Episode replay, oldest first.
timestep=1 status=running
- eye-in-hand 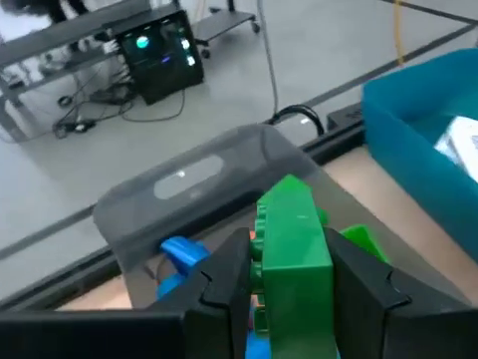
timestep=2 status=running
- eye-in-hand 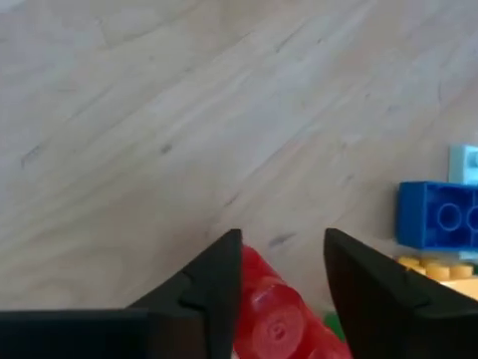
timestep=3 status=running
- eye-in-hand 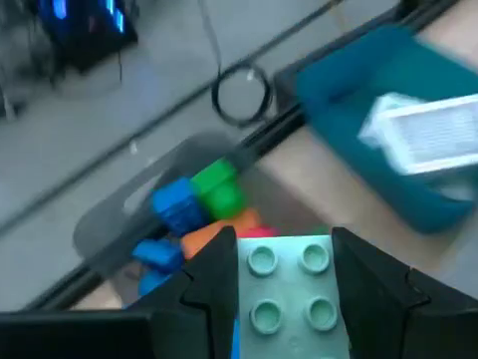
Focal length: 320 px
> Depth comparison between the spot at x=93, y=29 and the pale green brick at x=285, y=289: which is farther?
the spot at x=93, y=29
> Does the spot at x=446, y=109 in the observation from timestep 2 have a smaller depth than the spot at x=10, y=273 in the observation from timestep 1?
yes
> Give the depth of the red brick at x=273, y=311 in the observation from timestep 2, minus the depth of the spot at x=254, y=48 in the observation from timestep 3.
-6.0 ft
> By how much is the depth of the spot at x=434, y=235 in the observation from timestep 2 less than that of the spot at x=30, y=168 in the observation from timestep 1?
6.2 ft
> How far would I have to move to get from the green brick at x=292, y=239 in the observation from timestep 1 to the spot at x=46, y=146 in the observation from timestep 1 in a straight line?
8.2 ft
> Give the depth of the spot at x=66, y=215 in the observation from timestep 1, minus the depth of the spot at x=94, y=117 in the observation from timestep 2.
5.1 ft
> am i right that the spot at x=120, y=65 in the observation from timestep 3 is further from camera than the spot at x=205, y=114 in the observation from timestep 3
yes
